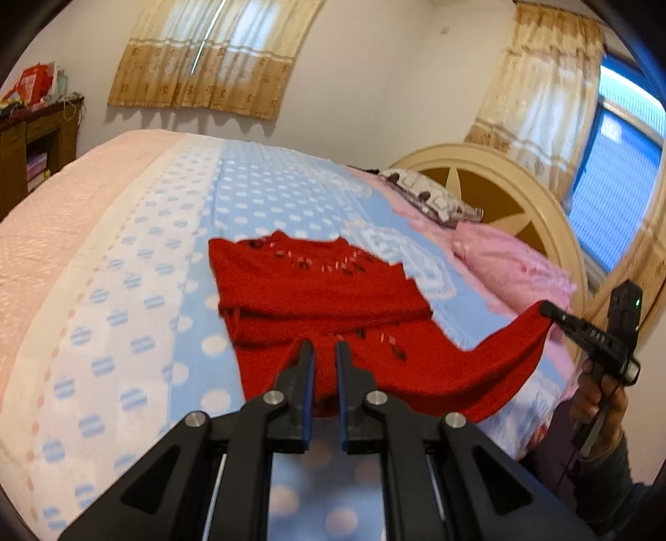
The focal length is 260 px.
The camera depth at the surface at (355, 421) is 0.07 meters.
From where the picture was taken, the surface at (114, 193) is about 0.35 meters away.
Relative to the surface at (481, 302), the surface at (305, 133) is further back by 1.11 meters.
The z-distance from the camera to the surface at (332, 484) is 0.16 meters.
The vector from the surface at (332, 484) to the surface at (305, 133) has a length of 1.97 meters.
As the crow flies, the surface at (481, 302) to the surface at (114, 193) is 0.85 meters.
The distance between the lens and the surface at (476, 186) is 1.03 meters.
